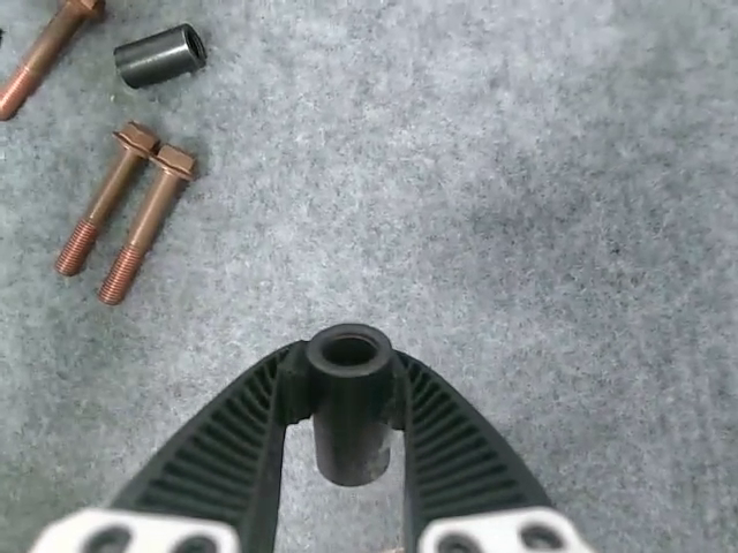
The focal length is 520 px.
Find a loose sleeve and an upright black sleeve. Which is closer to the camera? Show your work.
Loose sleeve: pixel (159, 55), depth ≈ 21.8 cm
Upright black sleeve: pixel (348, 407), depth ≈ 11.6 cm
Depths: 11.6 < 21.8
Closer: upright black sleeve
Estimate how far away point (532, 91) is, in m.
0.208
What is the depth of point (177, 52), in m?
0.217
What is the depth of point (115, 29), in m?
0.239
